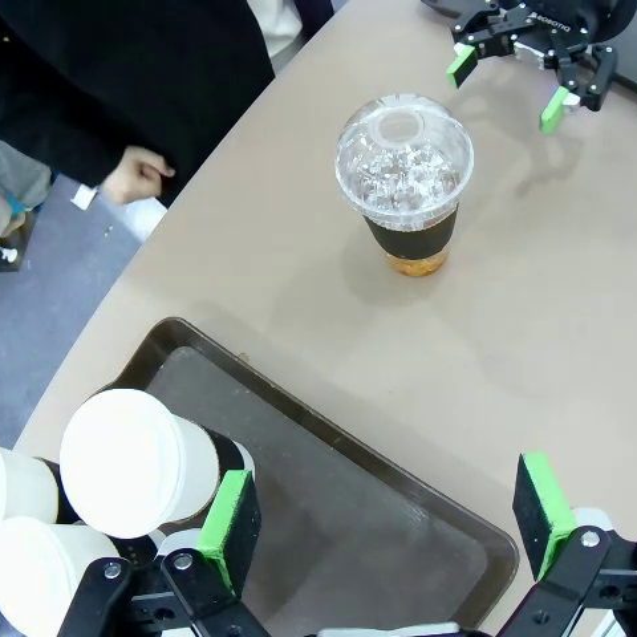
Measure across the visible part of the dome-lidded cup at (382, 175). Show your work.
Actual size: about 8.2 cm
Opposite edges: (334, 160), (458, 199)
Apparent size = sqrt((458 - 334)^2 + (199 - 160)^2) = 130 px
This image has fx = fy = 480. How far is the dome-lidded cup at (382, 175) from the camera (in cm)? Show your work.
Distance = focal length * actual size / apparent size = 480 * 8.2 / 130 = 30.3 cm
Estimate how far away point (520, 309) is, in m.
0.396
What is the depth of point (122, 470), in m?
0.254
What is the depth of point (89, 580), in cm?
8.4
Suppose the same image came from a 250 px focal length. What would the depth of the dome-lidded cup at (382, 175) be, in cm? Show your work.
Distance = focal length * actual size / apparent size = 250 * 8.2 / 130 = 15.8 cm
